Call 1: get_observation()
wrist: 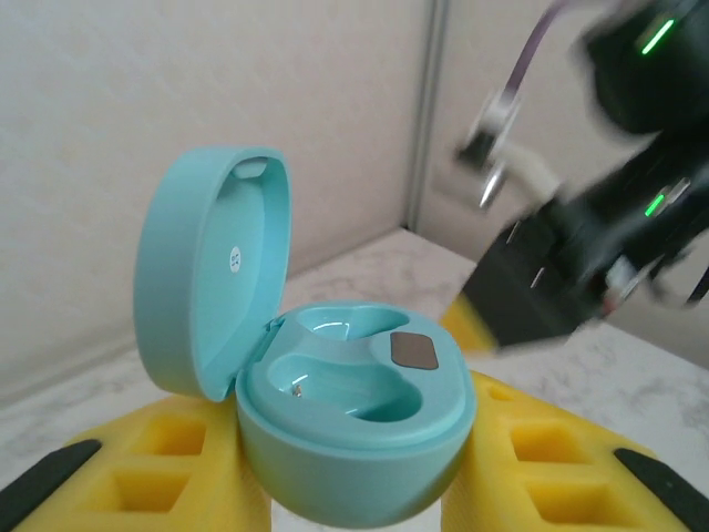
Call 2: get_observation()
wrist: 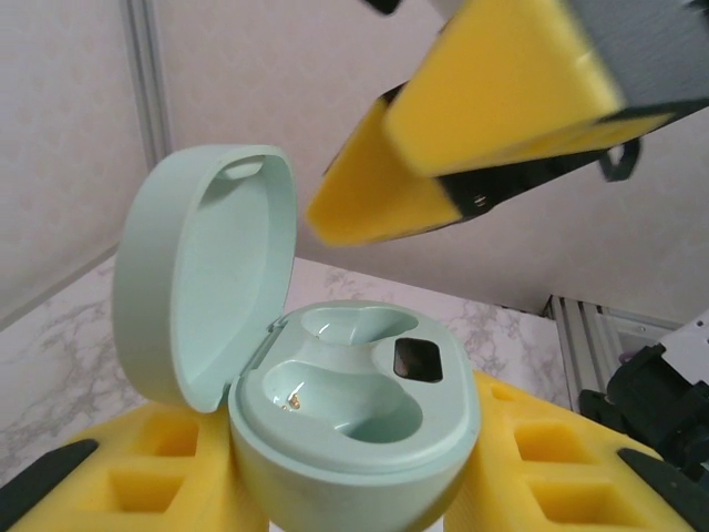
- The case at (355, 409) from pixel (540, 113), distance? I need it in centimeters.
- 6 cm
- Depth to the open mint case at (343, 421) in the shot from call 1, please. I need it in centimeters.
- 6 cm
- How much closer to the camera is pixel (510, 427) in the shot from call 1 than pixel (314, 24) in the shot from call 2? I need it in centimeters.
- 55 cm
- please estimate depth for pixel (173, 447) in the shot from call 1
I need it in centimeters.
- 7 cm
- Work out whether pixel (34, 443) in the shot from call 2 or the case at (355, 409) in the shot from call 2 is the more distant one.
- pixel (34, 443) in the shot from call 2
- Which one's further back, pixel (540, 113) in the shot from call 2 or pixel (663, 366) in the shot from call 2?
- pixel (663, 366) in the shot from call 2
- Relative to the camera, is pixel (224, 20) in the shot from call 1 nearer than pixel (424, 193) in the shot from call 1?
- yes
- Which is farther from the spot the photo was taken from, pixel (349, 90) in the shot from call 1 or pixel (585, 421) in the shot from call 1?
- pixel (349, 90) in the shot from call 1
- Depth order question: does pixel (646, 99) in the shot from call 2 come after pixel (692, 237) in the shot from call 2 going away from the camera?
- no
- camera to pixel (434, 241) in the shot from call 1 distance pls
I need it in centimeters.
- 98 cm
